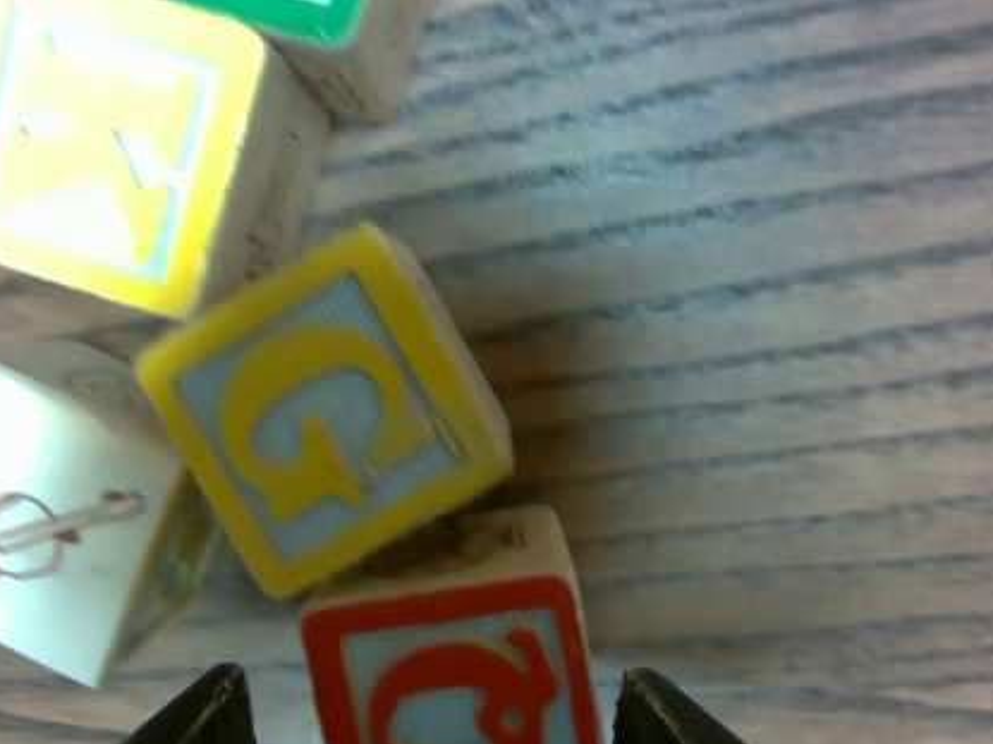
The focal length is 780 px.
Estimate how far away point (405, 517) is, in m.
0.081
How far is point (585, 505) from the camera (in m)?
0.110
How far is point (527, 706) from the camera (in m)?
0.080
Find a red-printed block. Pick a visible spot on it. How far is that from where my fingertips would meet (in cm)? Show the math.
Where the fingertips would meet: pixel (426, 709), depth ≈ 9.5 cm
Red-printed block: pixel (448, 651), depth ≈ 8.0 cm
Ahead = object depth - fingertip depth = 8.0 - 9.5 = -1.5 cm
Right of the fingertips ≈ 0.2 cm
Down from the fingertips ≈ -1.1 cm
Straight-line distance = √(ahead² + right² + down²) = √((-1.5)² + 0.2² + (-1.1)²) = 1.9 cm
